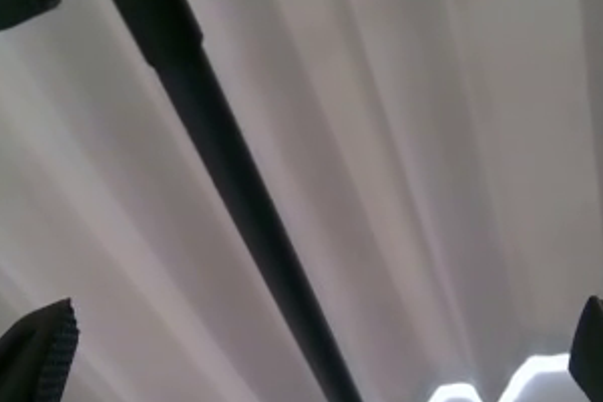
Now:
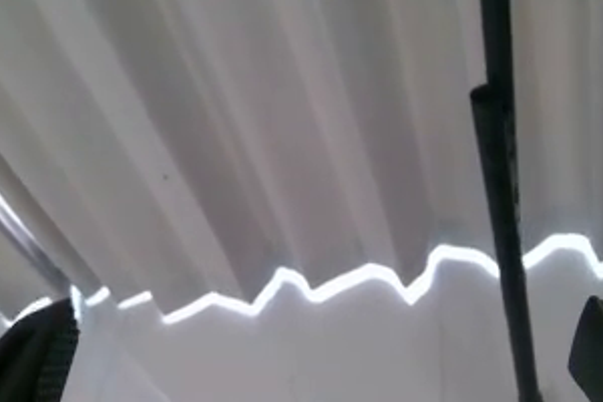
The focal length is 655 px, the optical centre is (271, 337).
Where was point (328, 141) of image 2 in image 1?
[195, 360]
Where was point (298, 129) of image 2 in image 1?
[160, 357]
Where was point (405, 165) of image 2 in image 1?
[278, 362]
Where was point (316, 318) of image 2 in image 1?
out of view
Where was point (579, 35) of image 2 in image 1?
[414, 225]
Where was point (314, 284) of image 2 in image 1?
out of view
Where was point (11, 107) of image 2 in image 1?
out of view
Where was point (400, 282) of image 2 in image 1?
out of view
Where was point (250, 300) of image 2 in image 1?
out of view
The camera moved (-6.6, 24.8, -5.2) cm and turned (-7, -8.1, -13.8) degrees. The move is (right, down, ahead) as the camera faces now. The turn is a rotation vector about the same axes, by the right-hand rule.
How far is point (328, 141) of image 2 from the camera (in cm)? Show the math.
In image 1: (195, 360)
Lens distortion: small
Corrected for the turn = (195, 360) rotated by (7, 8.1, 13.8) degrees = (293, 273)
Shift in y = 273 - 141 = 132 px
Pixels from centre = 273 - 337 = -64 px
Depth = (focal length * move down - pixels from centre * move ahead) / shift = (655 * 24.8 - (-64) * (-5.2)) / 132 = (16244 - 332.8) / 132 = 15911.2 / 132 = 120.5 cm
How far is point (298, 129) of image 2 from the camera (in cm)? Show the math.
In image 1: (160, 357)
Lens distortion: small
Corrected for the turn = (160, 357) rotated by (7, 8.1, 13.8) degrees = (261, 262)
Shift in y = 262 - 129 = 133 px
Pixels from centre = 262 - 337 = -75 px
Depth = (focal length * move down - pixels from centre * move ahead) / shift = (655 * 24.8 - (-75) * (-5.2)) / 133 = (16244 - 390) / 133 = 15854 / 133 = 119.2 cm
